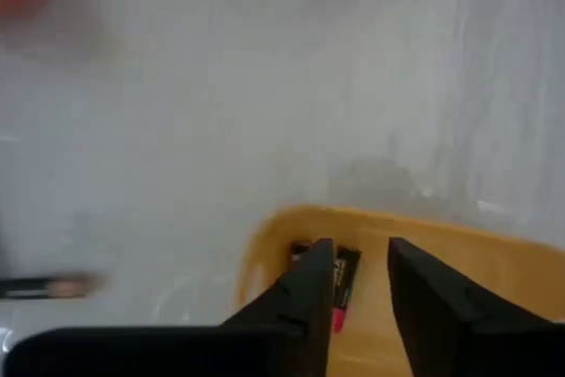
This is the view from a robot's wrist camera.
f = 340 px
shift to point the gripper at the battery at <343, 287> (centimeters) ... left by 0 and down by 7
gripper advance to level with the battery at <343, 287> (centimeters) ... 8
